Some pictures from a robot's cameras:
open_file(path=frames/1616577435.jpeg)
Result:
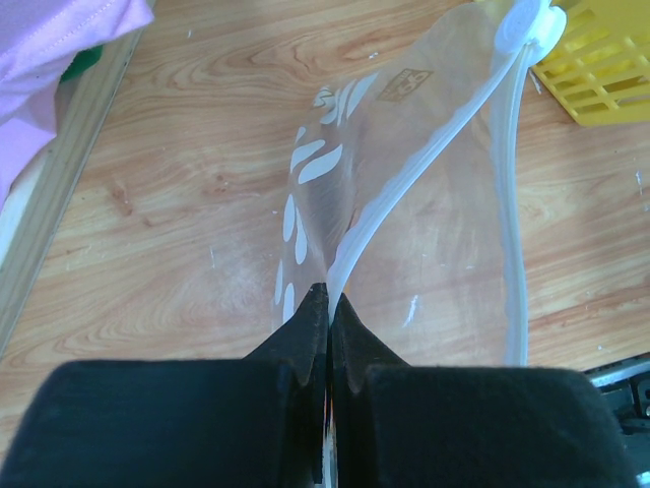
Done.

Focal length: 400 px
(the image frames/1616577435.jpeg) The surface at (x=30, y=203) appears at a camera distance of 308 mm.
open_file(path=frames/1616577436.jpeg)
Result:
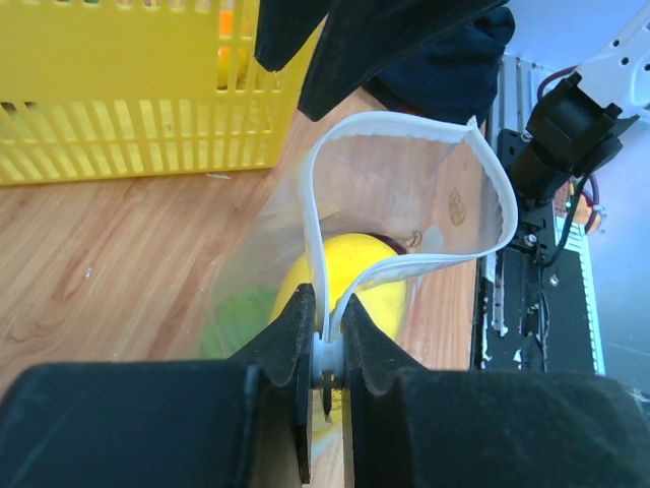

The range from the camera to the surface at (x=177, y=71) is 292 mm.
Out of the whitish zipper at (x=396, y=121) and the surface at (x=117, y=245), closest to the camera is the whitish zipper at (x=396, y=121).
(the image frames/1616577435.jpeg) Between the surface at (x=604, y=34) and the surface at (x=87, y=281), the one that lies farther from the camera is the surface at (x=87, y=281).
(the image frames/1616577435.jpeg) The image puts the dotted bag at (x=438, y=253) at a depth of 384 mm.
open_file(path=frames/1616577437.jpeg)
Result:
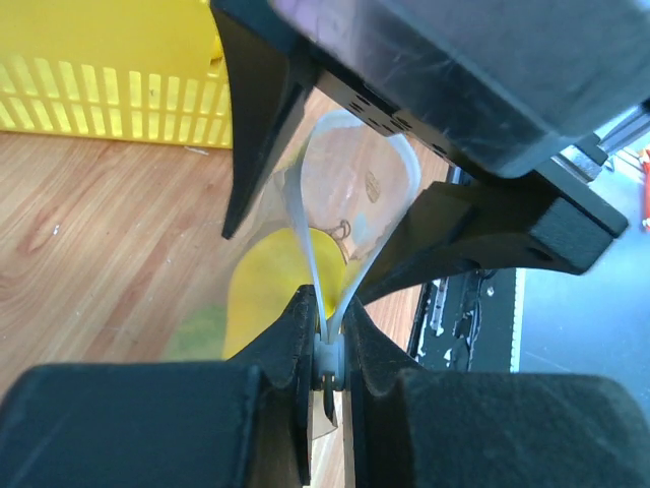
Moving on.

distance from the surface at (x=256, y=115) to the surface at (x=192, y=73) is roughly 242 mm
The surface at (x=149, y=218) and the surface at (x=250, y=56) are 321 mm apart.
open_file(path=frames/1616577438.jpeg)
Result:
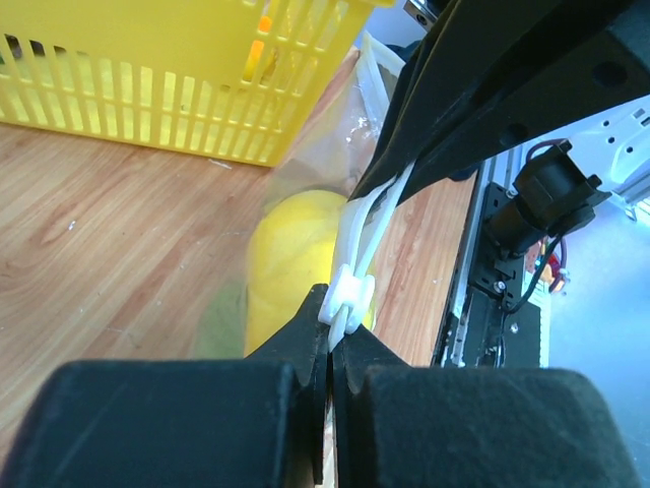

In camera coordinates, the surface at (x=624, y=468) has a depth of 30 mm.
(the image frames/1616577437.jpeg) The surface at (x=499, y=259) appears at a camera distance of 125 mm.
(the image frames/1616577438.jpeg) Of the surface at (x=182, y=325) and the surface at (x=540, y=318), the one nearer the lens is the surface at (x=182, y=325).
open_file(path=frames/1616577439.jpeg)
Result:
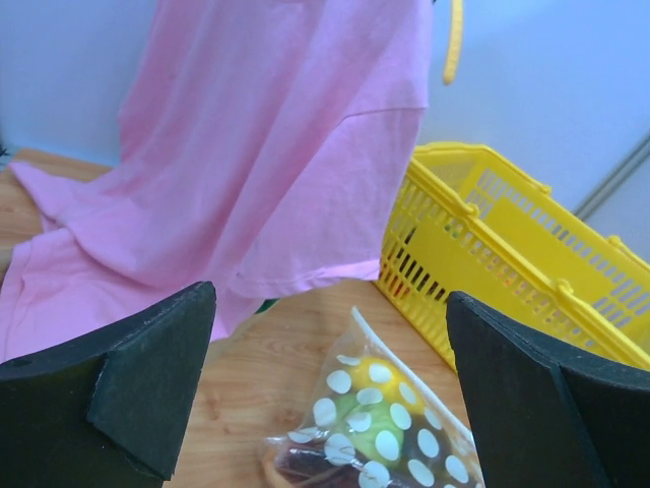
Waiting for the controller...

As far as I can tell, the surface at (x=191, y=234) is 428 mm from the camera.
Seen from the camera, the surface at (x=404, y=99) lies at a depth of 275 mm.
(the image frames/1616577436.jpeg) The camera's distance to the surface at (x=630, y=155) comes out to 591 mm.
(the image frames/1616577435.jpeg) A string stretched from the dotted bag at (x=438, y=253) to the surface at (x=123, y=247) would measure 296 mm.
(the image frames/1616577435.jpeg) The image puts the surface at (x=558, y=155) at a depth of 381 mm.
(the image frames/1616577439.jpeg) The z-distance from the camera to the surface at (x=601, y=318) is 442 mm.
